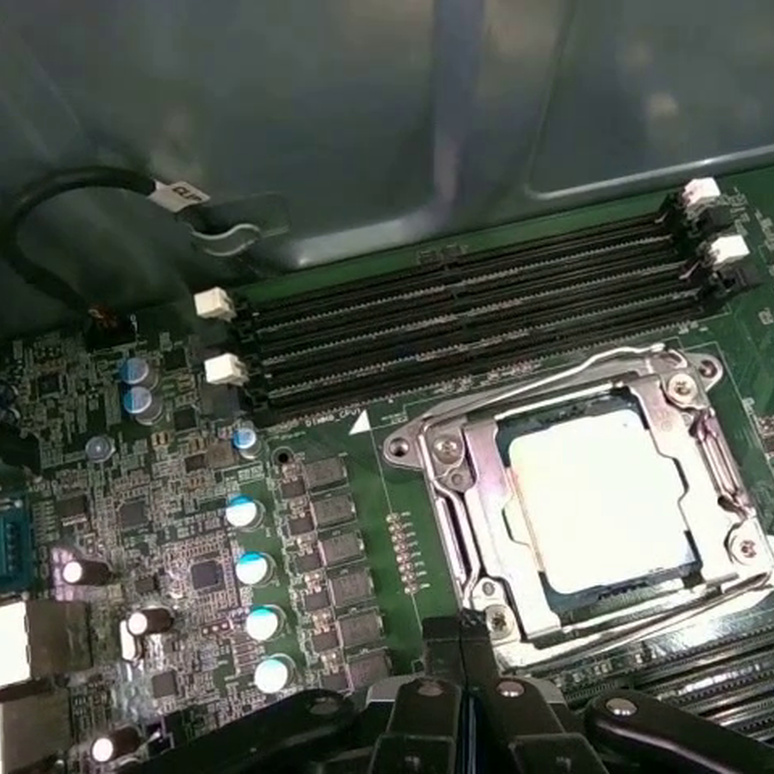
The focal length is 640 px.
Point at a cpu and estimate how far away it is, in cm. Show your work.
Location: (602, 492)
Edge pixels: (577, 418), (629, 580)
Span in pixels = sqrt((629 - 577)^2 + (580 - 418)^2) = 170 px
Physical span ≈ 4.4 cm
Distance from the camera = focal length * physical span / span in pixels = 640 * 4.4 / 170 = 16.6 cm
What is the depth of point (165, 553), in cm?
17.1
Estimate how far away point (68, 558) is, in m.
0.170
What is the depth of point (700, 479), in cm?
17.3
